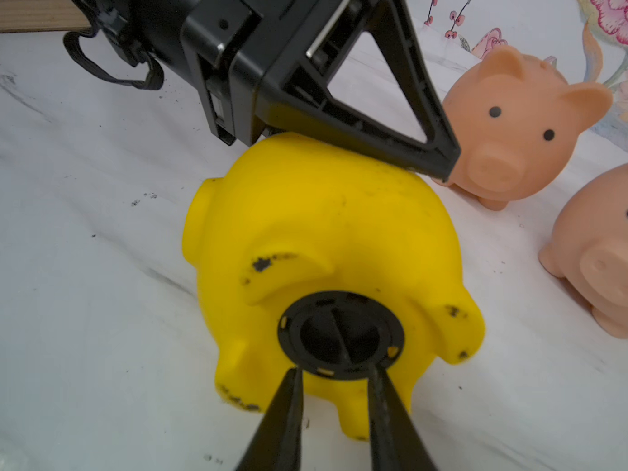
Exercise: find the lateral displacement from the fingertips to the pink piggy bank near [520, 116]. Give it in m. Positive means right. 0.123
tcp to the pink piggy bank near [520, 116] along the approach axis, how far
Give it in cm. 14.6
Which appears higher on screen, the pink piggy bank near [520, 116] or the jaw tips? the pink piggy bank near [520, 116]
